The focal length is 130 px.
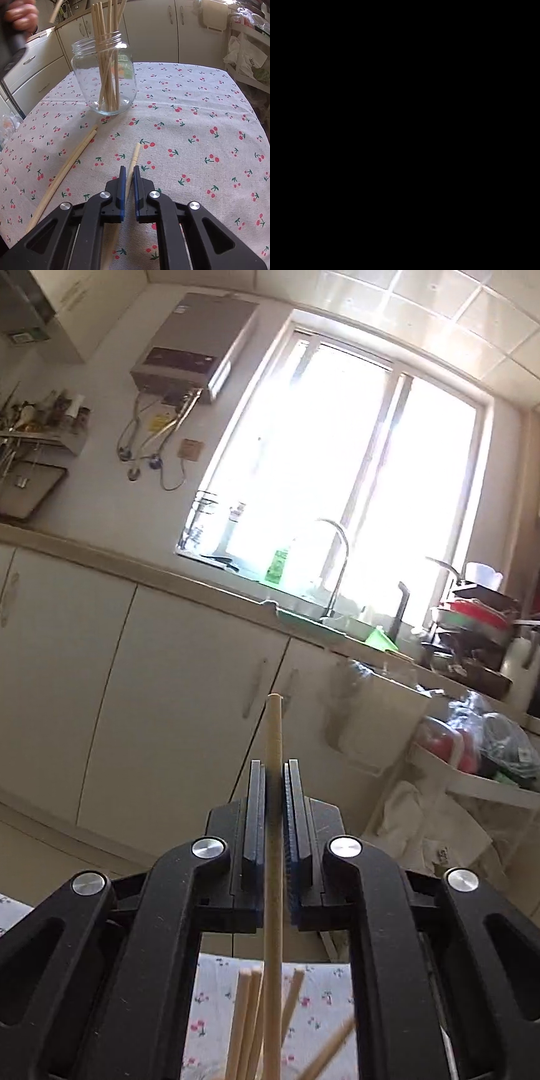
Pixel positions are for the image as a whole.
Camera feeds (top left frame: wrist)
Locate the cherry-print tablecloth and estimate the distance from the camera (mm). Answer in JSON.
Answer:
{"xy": [191, 124], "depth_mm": 159}

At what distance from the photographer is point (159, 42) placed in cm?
71.7

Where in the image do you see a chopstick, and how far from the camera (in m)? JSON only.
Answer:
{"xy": [135, 153], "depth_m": 0.144}

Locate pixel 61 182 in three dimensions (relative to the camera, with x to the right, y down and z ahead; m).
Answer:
(-0.088, 0.056, 0.128)

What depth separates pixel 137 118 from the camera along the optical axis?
0.18m

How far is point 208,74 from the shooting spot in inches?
9.65

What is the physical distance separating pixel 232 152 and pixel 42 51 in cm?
141.7

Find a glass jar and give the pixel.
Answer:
(106, 82)

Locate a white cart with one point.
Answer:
(253,62)

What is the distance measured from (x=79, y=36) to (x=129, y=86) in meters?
1.15

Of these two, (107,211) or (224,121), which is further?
(224,121)

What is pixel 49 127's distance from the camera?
7.89 inches

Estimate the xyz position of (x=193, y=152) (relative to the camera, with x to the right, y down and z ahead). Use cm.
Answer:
(6.7, 1.9, 13.4)

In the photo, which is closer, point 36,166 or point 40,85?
point 36,166

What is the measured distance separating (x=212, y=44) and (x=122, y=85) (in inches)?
32.50

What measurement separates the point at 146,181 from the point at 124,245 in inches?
2.52

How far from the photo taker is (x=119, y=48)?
0.13m

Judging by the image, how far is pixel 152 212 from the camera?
0.212ft

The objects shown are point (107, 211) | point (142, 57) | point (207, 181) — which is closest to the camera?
point (107, 211)

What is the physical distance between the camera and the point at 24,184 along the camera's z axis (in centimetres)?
12.5

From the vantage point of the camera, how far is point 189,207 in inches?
2.39
